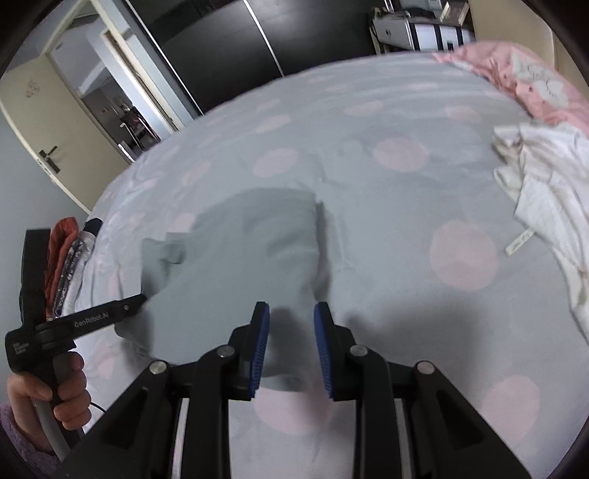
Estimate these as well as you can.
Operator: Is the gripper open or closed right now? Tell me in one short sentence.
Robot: The gripper is open, with a gap between its fingertips.
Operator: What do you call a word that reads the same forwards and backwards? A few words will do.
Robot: It's called a palindrome
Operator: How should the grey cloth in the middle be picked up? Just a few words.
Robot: Pinch a raised fold gently
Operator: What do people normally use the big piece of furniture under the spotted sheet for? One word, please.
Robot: Sleeping
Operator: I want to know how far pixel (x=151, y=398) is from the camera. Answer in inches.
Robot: Approx. 2.0 inches.
